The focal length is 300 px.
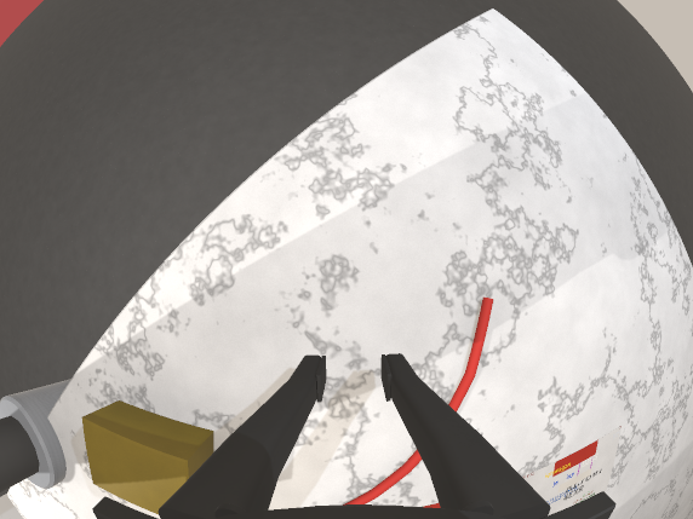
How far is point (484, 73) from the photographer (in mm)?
191

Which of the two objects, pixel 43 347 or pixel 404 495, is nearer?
pixel 404 495

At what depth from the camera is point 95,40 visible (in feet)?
3.579

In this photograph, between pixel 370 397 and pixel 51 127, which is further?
pixel 51 127

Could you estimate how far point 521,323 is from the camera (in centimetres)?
17.0

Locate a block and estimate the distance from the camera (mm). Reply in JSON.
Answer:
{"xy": [143, 453], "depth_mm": 109}

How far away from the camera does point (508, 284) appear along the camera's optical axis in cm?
17.2

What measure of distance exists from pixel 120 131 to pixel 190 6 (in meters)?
0.869

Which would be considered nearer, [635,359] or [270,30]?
[635,359]

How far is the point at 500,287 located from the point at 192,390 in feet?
0.649

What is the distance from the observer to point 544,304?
0.172m

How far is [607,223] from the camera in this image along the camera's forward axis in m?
0.183

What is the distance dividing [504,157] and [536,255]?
70 millimetres

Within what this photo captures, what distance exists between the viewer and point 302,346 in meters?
0.162

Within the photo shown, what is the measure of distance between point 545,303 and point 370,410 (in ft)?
0.435

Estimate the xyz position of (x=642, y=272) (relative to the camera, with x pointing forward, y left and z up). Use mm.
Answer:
(181, -265, -14)

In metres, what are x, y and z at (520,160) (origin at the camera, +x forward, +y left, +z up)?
(0.183, -0.123, 0.069)

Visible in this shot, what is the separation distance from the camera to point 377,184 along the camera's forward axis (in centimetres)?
17.5
